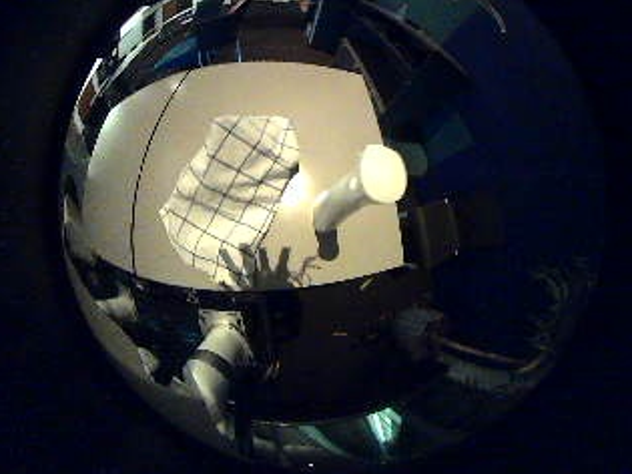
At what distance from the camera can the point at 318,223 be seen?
33.3 cm

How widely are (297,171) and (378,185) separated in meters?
0.297

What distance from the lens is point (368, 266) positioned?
40.0cm

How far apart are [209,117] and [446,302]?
234.9 centimetres

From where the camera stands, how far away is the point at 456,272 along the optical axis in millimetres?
1141

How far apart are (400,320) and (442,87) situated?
2008 mm

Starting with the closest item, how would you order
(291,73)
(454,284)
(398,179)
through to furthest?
(398,179) < (291,73) < (454,284)

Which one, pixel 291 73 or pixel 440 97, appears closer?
pixel 291 73

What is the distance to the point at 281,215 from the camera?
36.6 centimetres

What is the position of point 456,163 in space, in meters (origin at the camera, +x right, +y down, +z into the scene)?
(1.141, -0.531, 0.807)

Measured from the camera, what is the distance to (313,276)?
376 millimetres

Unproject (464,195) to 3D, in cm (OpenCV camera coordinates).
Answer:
(118.8, -25.9, 83.5)

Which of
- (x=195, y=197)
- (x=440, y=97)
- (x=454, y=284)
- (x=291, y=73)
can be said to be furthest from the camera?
(x=454, y=284)

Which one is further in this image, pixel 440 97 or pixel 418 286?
pixel 418 286

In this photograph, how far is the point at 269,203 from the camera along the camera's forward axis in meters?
0.350

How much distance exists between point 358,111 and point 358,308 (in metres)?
1.440

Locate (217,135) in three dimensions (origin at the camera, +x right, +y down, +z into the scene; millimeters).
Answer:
(-184, -166, 205)

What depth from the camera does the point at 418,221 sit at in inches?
33.49

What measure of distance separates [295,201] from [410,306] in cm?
168.7

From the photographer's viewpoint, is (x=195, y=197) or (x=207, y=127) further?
(x=207, y=127)

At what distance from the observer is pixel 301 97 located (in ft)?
1.230

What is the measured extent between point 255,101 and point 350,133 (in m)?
0.336

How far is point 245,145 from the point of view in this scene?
0.244 metres
